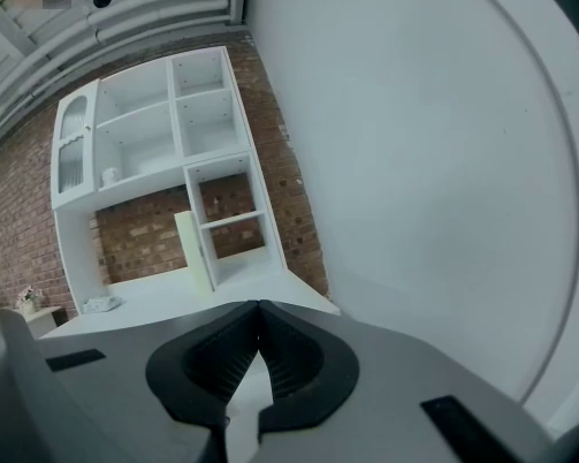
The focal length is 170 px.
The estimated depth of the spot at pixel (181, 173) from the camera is 61.3 cm.
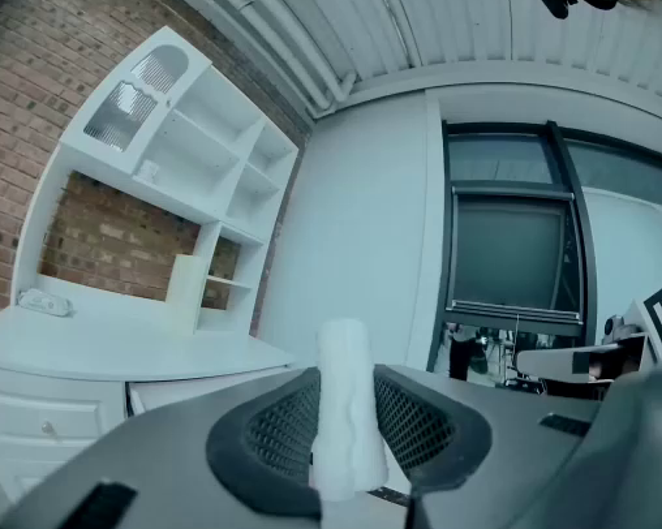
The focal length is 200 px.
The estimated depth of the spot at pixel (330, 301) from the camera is 108.3 cm.
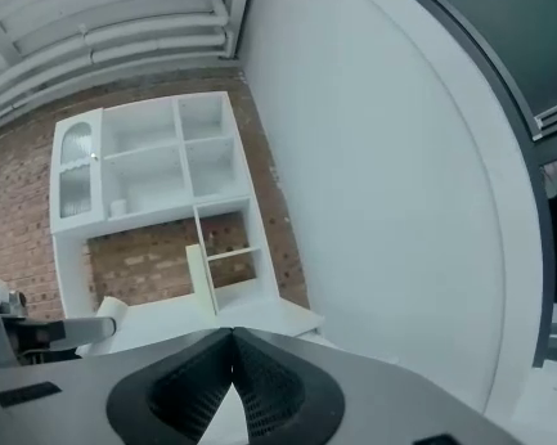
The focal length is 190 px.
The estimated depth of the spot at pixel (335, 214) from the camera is 87.4 cm.
